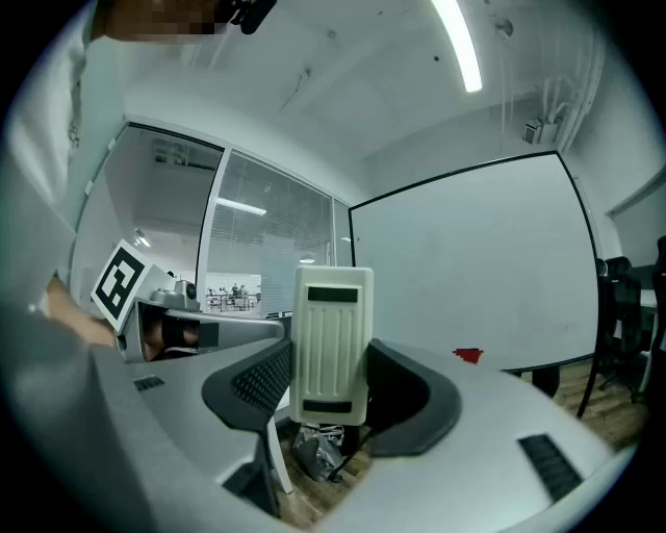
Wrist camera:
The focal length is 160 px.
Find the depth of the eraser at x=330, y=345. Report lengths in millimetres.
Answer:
I'd say 94 mm.
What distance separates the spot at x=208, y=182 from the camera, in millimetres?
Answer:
940 mm or so.
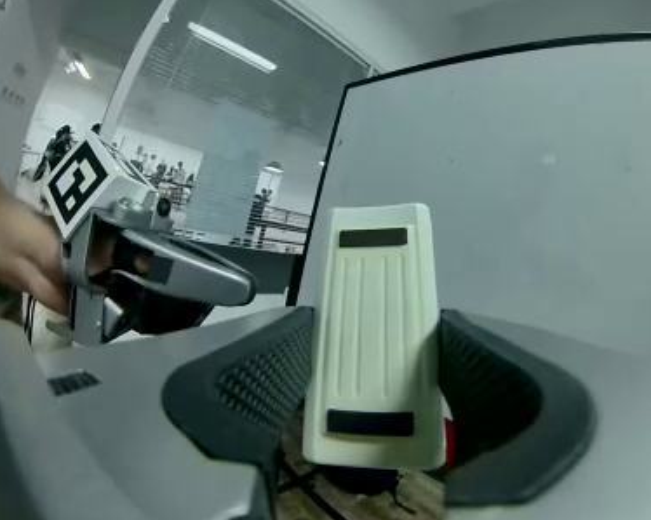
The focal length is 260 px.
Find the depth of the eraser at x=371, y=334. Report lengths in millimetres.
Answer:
I'd say 101 mm.
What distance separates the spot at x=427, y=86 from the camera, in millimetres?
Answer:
519 mm or so.
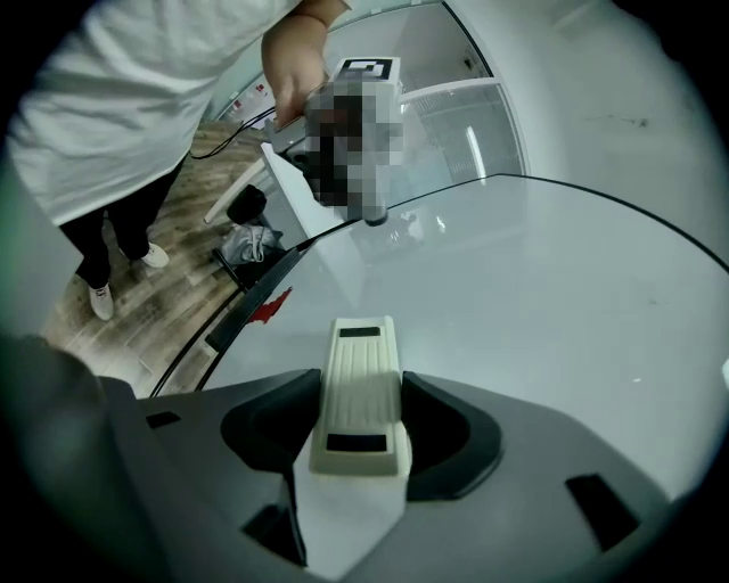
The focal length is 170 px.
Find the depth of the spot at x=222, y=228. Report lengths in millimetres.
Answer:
I'd say 1070 mm.
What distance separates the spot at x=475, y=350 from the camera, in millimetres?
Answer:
122 mm or so.
